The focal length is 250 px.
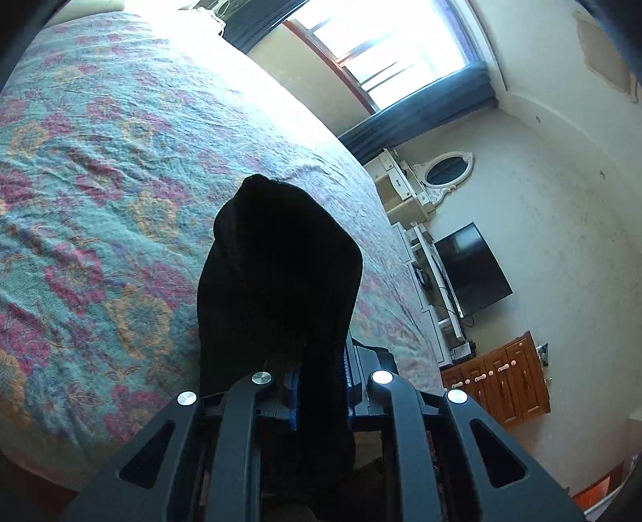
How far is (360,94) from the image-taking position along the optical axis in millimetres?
2688

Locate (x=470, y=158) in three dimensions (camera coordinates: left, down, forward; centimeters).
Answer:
(-197.7, -147.3, 260.8)

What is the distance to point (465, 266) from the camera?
6.729 ft

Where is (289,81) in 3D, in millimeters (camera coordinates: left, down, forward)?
(407, -2352, 2424)

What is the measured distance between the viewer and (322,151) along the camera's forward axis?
1.107 m

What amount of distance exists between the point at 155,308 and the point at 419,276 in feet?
7.391

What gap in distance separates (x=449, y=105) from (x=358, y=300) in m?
3.545

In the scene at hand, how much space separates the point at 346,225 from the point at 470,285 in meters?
1.683

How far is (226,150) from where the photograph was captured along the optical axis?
47.9 cm

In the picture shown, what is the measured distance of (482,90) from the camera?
2.312 m

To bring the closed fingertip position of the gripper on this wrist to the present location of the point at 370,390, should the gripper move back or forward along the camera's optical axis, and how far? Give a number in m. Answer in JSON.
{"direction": "back", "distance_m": 0.058}

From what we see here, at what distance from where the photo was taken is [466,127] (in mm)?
2797

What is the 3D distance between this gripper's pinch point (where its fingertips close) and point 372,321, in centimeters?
56.0

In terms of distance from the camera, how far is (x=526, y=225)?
191.0 centimetres

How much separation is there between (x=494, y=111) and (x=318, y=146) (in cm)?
354.7

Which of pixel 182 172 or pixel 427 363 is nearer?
pixel 182 172

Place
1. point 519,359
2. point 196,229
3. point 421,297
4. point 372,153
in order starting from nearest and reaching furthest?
point 196,229, point 519,359, point 421,297, point 372,153

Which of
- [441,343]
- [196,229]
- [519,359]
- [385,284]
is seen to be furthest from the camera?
[441,343]

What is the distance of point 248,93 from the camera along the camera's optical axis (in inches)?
29.14

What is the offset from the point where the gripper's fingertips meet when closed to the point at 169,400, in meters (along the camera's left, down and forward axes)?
(0.154, 0.099, 0.058)

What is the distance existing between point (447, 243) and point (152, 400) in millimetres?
2604

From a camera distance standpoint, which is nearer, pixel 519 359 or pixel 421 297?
pixel 519 359

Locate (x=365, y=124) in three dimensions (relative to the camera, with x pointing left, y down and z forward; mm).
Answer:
(-592, -1949, 2887)

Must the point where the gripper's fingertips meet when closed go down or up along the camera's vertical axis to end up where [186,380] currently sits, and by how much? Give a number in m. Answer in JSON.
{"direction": "down", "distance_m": 0.086}

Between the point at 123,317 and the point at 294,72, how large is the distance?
3298 mm

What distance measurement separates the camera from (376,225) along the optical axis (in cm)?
124.0

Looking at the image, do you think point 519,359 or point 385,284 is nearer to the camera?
point 385,284
